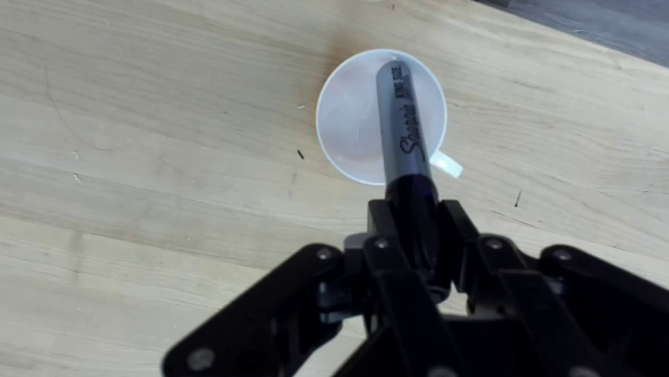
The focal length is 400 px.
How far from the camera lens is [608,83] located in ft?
1.017

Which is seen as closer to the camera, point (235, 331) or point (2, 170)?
point (235, 331)

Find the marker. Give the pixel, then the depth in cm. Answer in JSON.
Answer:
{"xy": [404, 125], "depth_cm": 19.3}

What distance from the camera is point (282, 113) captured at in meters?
0.293

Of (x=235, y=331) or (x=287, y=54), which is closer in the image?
(x=235, y=331)

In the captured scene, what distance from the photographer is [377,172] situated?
26.3 centimetres

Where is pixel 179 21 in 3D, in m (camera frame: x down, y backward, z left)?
(-0.113, -0.274, 0.104)

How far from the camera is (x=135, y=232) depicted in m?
0.301

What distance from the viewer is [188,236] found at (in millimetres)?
306

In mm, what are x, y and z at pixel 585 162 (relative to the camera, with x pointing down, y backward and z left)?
(-21, -322, -204)

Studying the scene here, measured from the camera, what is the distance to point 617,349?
102 millimetres

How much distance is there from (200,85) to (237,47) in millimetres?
37

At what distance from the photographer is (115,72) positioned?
0.908ft

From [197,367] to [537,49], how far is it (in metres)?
0.316

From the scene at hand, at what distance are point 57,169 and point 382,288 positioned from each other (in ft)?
0.926

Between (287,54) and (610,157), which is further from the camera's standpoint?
(610,157)

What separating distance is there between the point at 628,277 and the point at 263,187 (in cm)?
23.7

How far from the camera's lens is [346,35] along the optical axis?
0.936ft
